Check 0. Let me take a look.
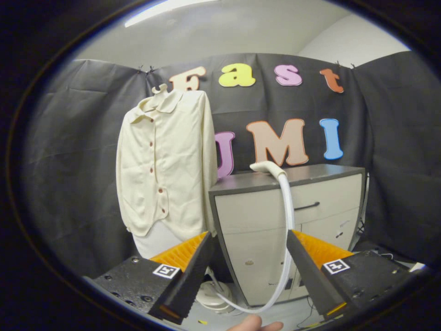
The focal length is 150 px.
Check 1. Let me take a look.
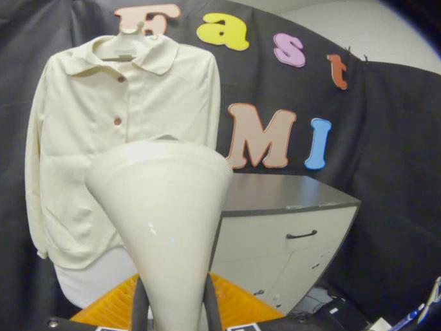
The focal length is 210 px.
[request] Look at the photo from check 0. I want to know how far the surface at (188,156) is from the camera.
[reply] roughly 46.8 centimetres
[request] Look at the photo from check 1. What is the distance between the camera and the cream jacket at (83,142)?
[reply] roughly 35.6 centimetres
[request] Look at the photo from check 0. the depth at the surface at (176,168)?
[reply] roughly 47.3 centimetres
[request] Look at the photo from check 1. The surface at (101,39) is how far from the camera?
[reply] roughly 33.8 centimetres
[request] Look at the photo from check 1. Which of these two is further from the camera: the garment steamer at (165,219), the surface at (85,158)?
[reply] the surface at (85,158)
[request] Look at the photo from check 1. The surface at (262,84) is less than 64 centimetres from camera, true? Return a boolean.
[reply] false
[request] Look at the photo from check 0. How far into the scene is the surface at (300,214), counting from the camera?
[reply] roughly 38.4 centimetres
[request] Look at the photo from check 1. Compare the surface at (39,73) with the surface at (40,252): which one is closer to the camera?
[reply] the surface at (40,252)
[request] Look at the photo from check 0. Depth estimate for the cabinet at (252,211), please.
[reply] roughly 40.1 centimetres
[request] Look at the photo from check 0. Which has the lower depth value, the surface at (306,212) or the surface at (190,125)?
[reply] the surface at (306,212)
